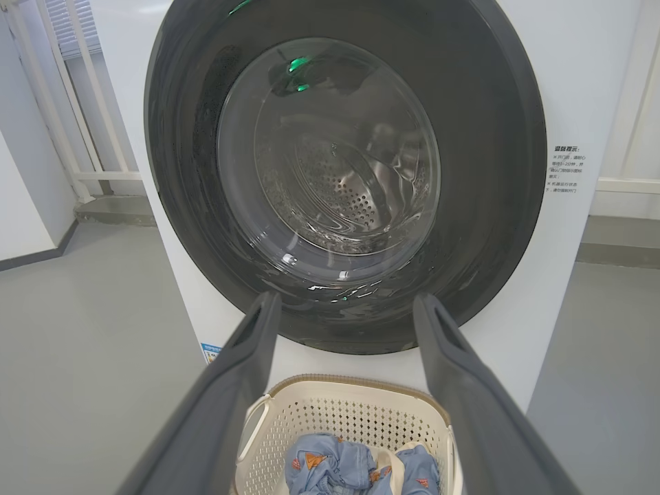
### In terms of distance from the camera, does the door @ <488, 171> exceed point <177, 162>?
No

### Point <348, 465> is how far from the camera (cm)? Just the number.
47.3

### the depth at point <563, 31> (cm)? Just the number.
27.6

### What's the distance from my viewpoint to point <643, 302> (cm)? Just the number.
86.1

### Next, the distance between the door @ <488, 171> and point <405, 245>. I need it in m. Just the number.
0.142

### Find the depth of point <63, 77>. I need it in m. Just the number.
1.322

